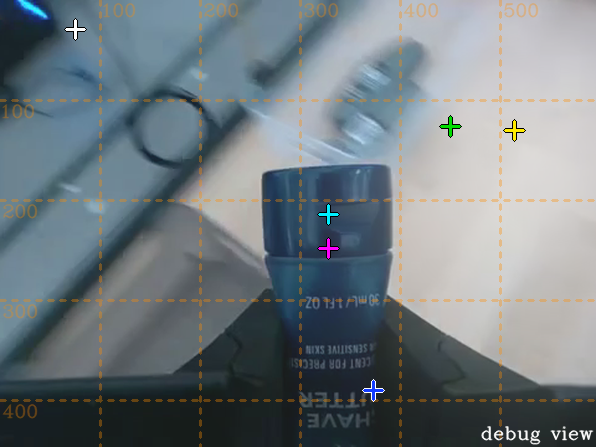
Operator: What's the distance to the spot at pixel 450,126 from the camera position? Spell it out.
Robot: Forty-one centimetres
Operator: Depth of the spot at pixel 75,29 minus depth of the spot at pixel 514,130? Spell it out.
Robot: One hundred fifty-six centimetres
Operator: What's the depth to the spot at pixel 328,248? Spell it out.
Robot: Seven centimetres
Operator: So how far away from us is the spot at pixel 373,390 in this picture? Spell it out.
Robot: Eight centimetres
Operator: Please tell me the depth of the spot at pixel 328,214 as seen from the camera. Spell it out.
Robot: Seven centimetres
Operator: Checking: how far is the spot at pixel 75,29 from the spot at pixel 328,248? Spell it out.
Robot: Two hundred forty centimetres
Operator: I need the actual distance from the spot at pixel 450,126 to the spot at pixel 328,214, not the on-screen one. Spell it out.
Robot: Thirty-eight centimetres
